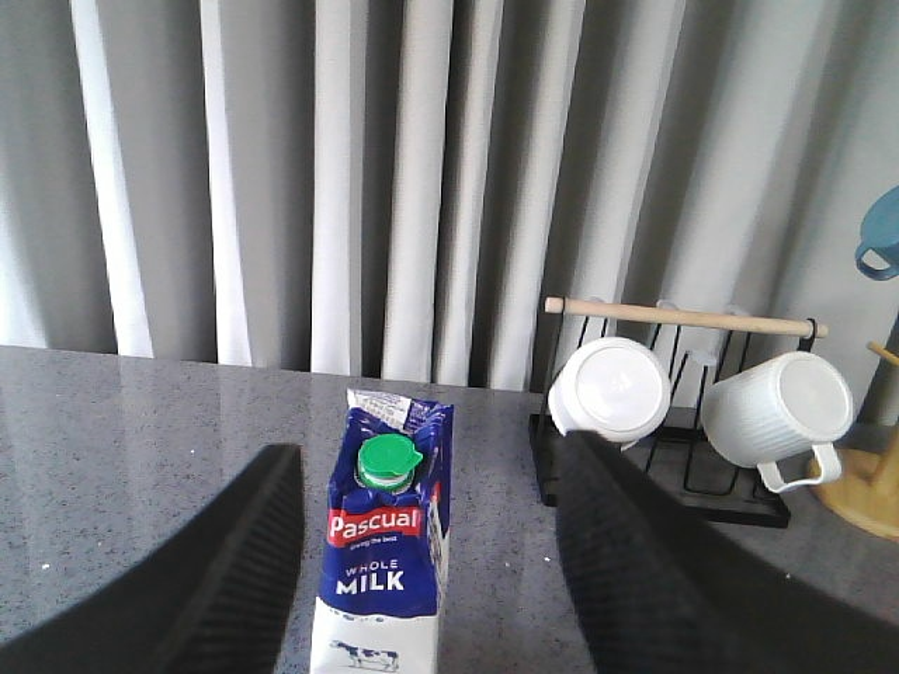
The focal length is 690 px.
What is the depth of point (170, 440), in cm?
66.1
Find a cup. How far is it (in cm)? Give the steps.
Position in the image: (784, 407)
Endpoints: (722, 454), (851, 398)
Apparent size = √((851 − 722)² + (454 − 398)²) = 141 px
Real size ≈ 11.3 cm
Depth = focal length × real size / apparent size = 690 × 11.3 / 141 = 55.3 cm
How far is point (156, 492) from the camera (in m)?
0.595
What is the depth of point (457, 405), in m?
0.761
